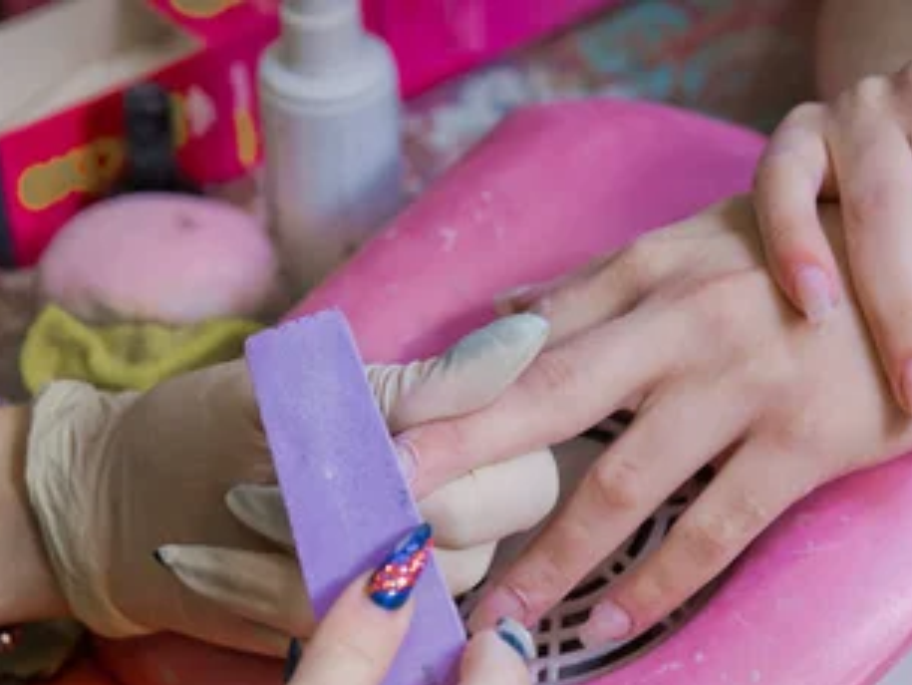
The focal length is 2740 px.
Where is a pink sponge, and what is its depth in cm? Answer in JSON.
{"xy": [159, 261], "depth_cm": 82.2}
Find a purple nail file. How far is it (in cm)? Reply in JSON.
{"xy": [354, 527], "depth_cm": 59.5}
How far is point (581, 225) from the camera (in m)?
0.793
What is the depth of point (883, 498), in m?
0.711
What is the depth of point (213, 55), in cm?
90.2
